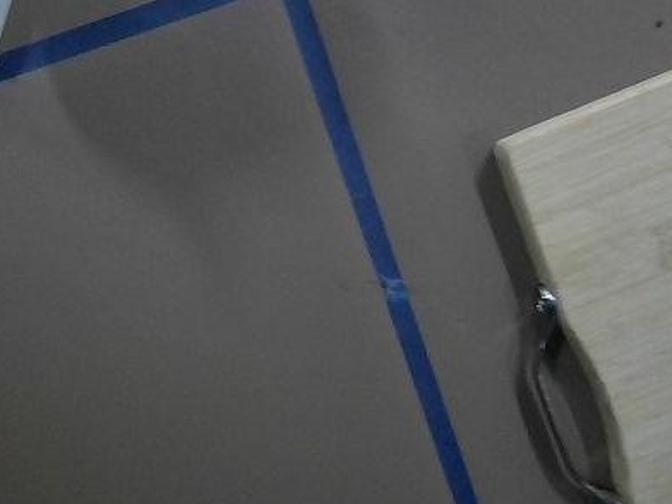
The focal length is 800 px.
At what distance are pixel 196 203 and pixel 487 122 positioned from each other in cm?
12.0

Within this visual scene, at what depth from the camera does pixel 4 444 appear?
31.9 centimetres

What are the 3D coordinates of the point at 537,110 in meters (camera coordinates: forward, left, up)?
(0.320, -0.080, 0.056)

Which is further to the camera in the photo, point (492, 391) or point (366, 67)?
point (492, 391)

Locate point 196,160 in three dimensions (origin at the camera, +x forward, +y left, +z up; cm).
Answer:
(31.2, 5.5, 3.6)

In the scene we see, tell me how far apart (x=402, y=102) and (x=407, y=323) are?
0.294ft

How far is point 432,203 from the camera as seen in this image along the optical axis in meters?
0.322

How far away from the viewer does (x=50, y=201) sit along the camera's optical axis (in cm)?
30.9

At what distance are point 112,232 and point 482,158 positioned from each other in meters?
0.150

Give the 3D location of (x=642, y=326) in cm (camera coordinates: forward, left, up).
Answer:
(32.0, -12.2, -3.0)

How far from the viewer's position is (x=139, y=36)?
304 mm

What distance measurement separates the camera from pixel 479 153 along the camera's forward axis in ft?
1.051

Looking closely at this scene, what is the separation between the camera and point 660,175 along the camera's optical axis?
12.25 inches

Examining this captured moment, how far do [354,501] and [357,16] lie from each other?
0.198 metres

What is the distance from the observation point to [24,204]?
0.308 m

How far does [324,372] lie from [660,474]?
5.70 inches

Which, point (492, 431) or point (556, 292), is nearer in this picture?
point (556, 292)

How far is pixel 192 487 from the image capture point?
0.329m

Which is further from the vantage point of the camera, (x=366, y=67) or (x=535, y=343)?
(x=535, y=343)

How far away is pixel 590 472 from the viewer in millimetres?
343

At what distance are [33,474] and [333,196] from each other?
0.545ft
